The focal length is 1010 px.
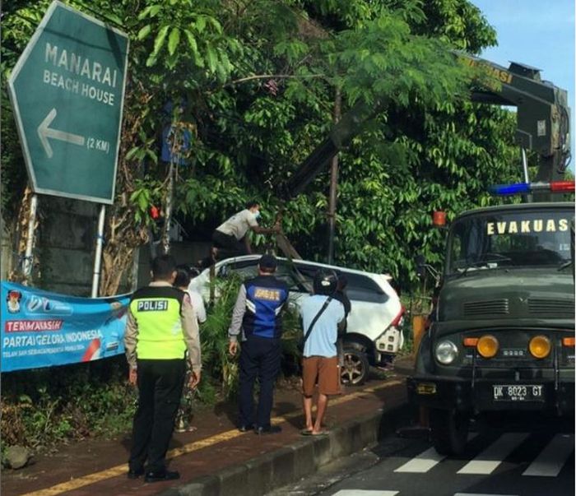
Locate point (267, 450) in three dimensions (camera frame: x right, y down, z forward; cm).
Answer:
(-18, 180, 898)

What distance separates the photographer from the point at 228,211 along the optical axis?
1530cm

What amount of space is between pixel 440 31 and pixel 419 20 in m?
6.54

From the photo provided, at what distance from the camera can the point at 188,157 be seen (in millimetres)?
11344

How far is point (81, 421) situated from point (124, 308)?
1.16m

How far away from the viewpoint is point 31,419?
8.73 metres

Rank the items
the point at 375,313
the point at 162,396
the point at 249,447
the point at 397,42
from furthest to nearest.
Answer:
1. the point at 375,313
2. the point at 397,42
3. the point at 249,447
4. the point at 162,396

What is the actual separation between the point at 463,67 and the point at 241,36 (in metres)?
2.60

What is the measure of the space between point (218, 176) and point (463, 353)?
21.6ft

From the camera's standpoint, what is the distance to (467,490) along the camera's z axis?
8281 mm

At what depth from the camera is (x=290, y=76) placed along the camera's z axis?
38.4ft

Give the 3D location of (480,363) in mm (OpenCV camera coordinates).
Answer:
(1710, 1028, 8945)

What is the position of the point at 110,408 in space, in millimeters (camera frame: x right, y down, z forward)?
(-1723, 1559, 9805)

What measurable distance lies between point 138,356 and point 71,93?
265 centimetres

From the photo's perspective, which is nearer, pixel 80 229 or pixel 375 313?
pixel 80 229

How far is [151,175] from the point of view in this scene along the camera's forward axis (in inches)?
423

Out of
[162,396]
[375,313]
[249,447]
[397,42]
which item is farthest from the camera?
[375,313]

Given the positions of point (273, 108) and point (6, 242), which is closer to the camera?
point (6, 242)

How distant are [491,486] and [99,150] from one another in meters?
4.65

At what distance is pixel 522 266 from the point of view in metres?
9.87

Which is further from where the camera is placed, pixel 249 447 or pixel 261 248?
pixel 261 248

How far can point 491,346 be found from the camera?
352 inches

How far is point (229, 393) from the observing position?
11.4 meters
